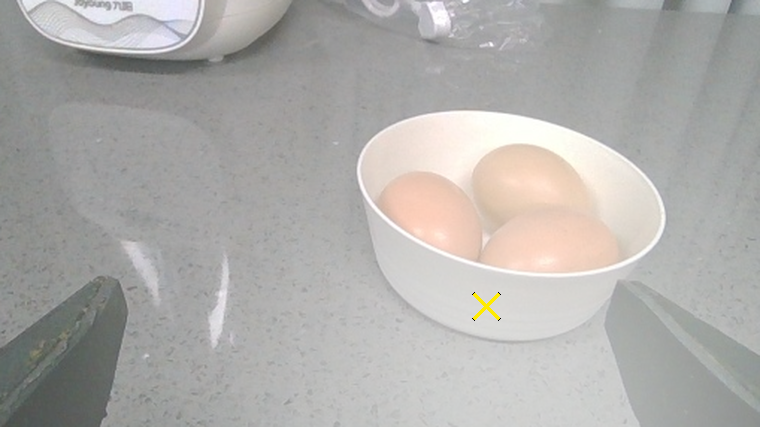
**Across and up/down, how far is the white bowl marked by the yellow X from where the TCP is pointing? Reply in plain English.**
Lining up the fingers on the white bowl marked by the yellow X means moving them 2.2 inches to the right and 3.1 inches down.

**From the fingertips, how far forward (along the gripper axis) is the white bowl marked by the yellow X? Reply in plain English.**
The axial distance from the jaws to the white bowl marked by the yellow X is 3.1 inches.

